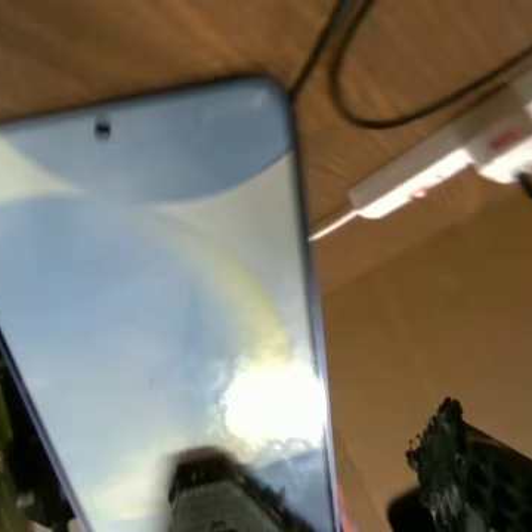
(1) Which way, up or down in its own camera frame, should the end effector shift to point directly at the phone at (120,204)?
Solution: Up, as the camera sees it.
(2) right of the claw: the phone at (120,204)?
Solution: No.
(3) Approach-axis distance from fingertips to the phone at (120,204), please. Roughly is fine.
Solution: 21mm.
